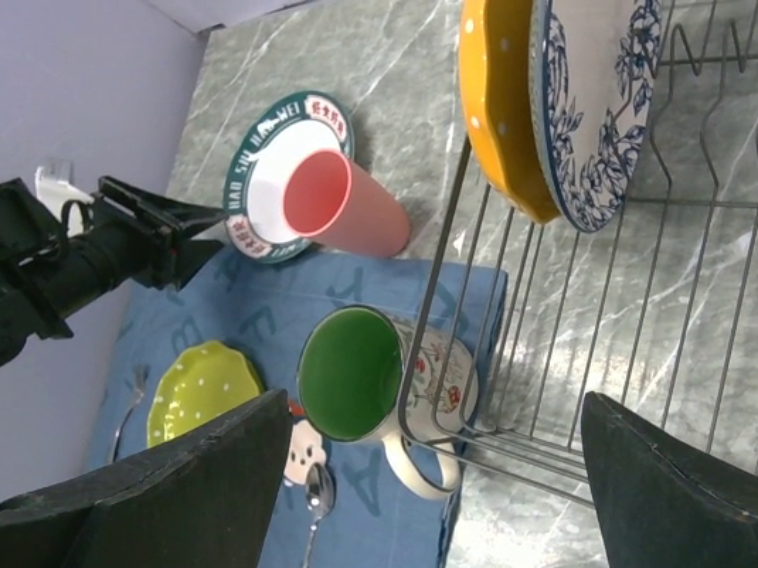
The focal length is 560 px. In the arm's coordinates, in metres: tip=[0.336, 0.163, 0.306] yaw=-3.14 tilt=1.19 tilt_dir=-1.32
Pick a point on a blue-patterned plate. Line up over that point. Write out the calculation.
Blue-patterned plate: pixel (594, 50)
Where the gripper would land: (663, 448)
Gap right in the picture ≈ 0.003 m
Gap up in the picture ≈ 0.241 m
Picture right, in the arm's axes = (cos(yaw), sin(yaw)) = (cos(-3.14), sin(-3.14)) = (-1.000, -0.002)
Picture up, in the arm's axes = (-sin(yaw), cos(yaw)) = (0.002, -1.000)
Move = gap right × picture right + gap up × picture up = 0.003 × (-1.000, -0.002) + 0.241 × (0.002, -1.000) = (-0.003, -0.241) m
Goal = tip + move = (0.336, 0.163) + (-0.003, -0.241) = (0.333, -0.078) m
Length of the move = √((-0.003)² + (-0.241)²) = 0.241 m
Lined up already (within 0.02 m)? 0.241 ≥ 0.02, so no
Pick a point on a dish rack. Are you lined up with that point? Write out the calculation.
Dish rack: pixel (727, 305)
Where the gripper would land: (663, 448)
Gap right in the picture ≈ 0.051 m
Gap up in the picture ≈ 0.097 m
Picture right, in the arm's axes = (cos(yaw), sin(yaw)) = (cos(-3.14), sin(-3.14)) = (-1.000, -0.002)
Picture up, in the arm's axes = (-sin(yaw), cos(yaw)) = (0.002, -1.000)
Move = gap right × picture right + gap up × picture up = 0.051 × (-1.000, -0.002) + 0.097 × (0.002, -1.000) = (-0.051, -0.097) m
Goal = tip + move = (0.336, 0.163) + (-0.051, -0.097) = (0.285, 0.066) m
Length of the move = √((-0.051)² + (-0.097)²) = 0.110 m
Lined up (within 0.02 m)? 0.110 ≥ 0.02, so no
